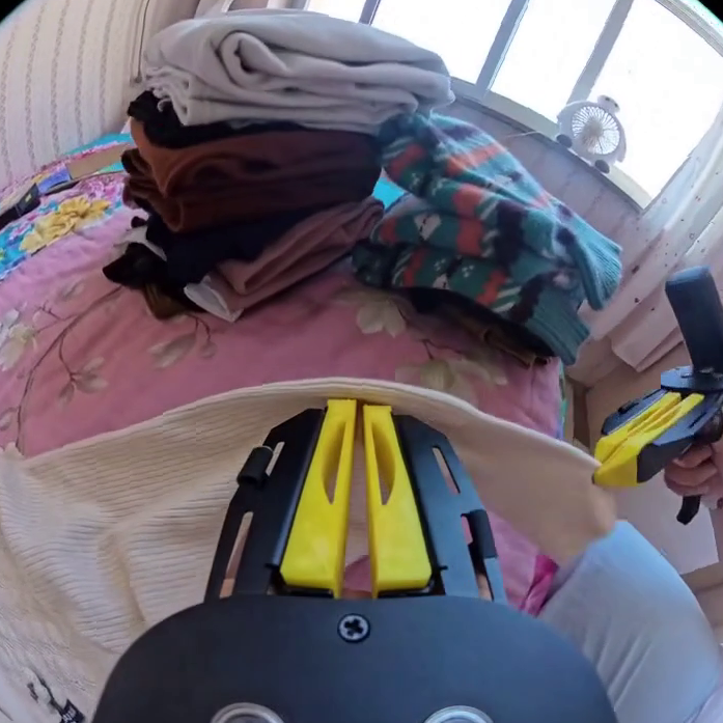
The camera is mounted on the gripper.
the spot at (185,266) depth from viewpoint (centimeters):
24.9
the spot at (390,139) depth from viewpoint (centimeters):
26.9
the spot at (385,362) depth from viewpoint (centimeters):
29.4
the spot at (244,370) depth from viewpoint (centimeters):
25.0
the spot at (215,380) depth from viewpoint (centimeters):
23.8
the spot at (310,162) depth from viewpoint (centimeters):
23.9
